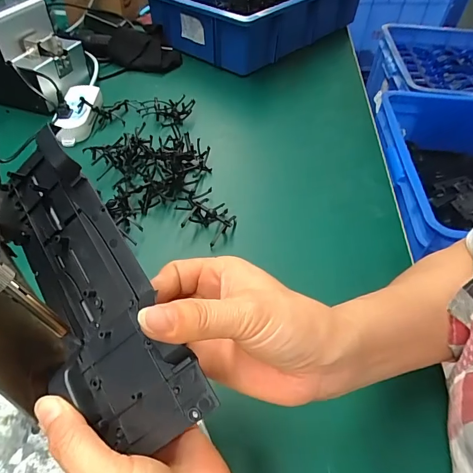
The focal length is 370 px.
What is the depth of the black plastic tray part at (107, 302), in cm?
20.9
